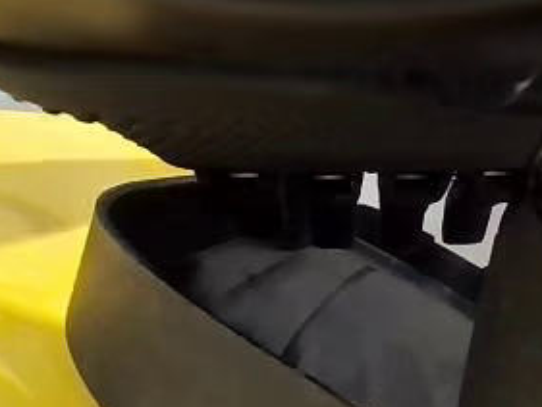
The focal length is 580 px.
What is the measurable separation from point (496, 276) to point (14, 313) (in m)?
0.103

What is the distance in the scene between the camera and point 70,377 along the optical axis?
11.9 cm

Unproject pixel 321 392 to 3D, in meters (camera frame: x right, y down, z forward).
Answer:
(0.008, 0.029, 0.089)

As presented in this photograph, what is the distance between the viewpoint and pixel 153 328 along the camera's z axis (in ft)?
0.346

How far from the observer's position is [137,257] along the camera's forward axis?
4.35 inches

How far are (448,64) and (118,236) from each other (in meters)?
0.078

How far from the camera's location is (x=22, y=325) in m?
0.128

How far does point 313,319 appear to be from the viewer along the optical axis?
0.139 meters

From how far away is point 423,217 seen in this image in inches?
5.59

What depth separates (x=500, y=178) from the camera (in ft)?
0.295

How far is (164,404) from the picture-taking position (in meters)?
0.104

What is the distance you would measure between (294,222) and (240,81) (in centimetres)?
7.8

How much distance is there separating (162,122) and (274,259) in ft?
0.251

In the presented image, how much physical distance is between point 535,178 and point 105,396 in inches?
3.54

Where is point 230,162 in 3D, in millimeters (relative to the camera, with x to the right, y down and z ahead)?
(-6, -6, 91)

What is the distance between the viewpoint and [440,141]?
0.233ft

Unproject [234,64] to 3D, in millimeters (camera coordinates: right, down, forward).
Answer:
(-3, -13, 59)
